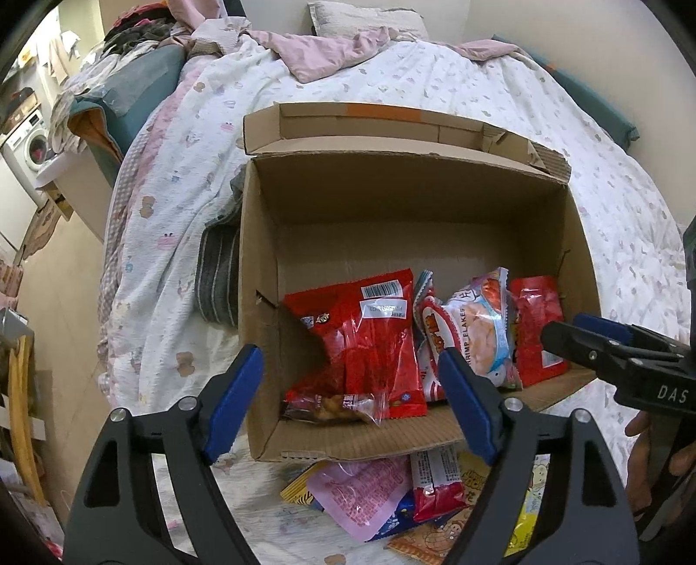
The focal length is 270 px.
As the crow flies, the surface at (x=420, y=501) to the surface at (x=452, y=400) is 11.1 cm.
The surface at (x=452, y=400) appears at a camera distance of 9.1 cm.
A straight line from the surface at (x=285, y=343) to the surface at (x=287, y=257) would be 7.8 cm long.
Judging by eye, the surface at (x=272, y=359) is 18.5 cm from the camera.
Between the surface at (x=420, y=501) and the surface at (x=285, y=343), the greater distance from the camera belongs to the surface at (x=285, y=343).
In camera coordinates, the surface at (x=346, y=113) has a depth of 28.9 cm.
From the lens, the surface at (x=476, y=265) is about 26.0 cm away.
